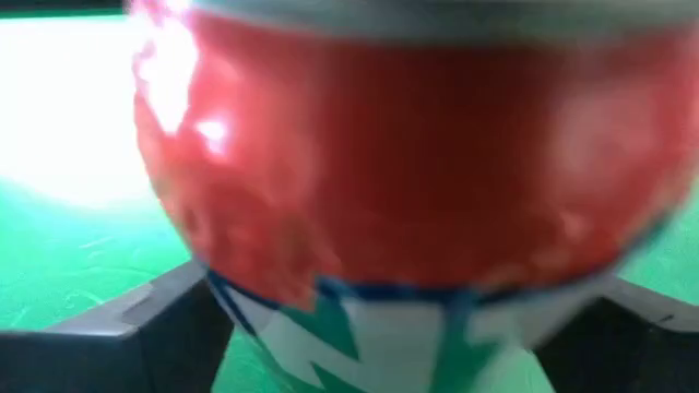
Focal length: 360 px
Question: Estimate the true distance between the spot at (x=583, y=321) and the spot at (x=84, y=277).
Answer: 18 centimetres

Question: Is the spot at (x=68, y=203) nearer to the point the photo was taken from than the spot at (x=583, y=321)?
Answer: no

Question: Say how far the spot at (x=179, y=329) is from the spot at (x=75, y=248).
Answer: 13 centimetres

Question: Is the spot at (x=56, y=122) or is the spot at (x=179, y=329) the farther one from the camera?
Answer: the spot at (x=56, y=122)

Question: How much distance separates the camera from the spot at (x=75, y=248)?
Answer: 16 centimetres

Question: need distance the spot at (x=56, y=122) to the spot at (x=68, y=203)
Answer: 8 centimetres

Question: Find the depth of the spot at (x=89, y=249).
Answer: 16 centimetres

